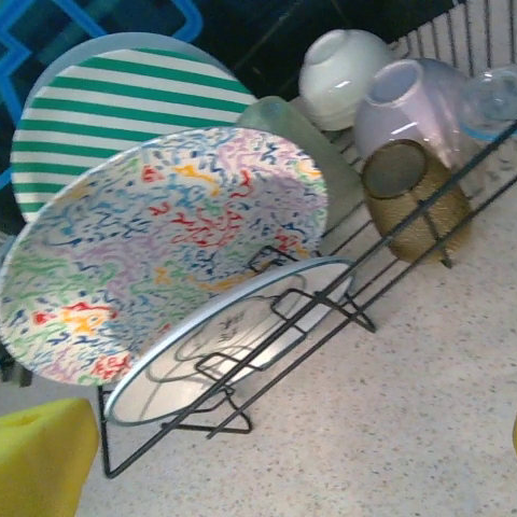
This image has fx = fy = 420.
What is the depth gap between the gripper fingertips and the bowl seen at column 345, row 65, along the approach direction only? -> About 39.7 centimeters.
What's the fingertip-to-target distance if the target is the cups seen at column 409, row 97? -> About 30.3 centimeters.
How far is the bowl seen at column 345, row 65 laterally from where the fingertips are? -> 4.4 centimeters to the right.
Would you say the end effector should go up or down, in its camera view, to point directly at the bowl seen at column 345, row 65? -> Up.
